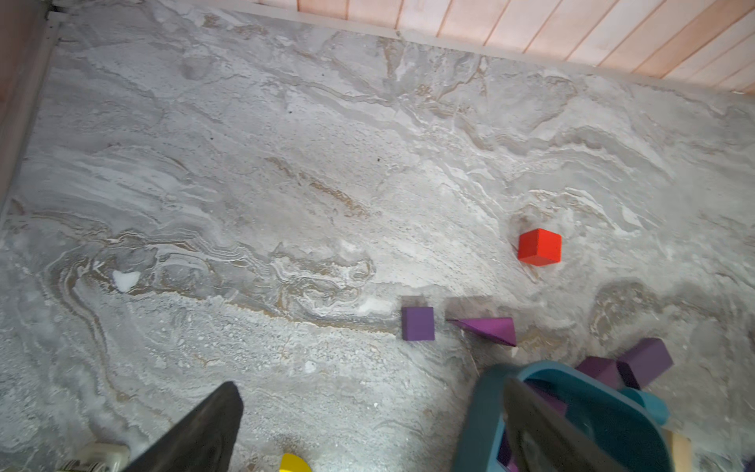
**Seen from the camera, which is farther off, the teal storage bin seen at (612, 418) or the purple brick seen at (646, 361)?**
The purple brick is farther.

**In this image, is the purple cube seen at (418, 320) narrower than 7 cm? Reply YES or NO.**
YES

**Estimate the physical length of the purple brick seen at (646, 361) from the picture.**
My estimate is 6.3 cm.

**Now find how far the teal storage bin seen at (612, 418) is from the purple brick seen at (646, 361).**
I get 9.4 cm.

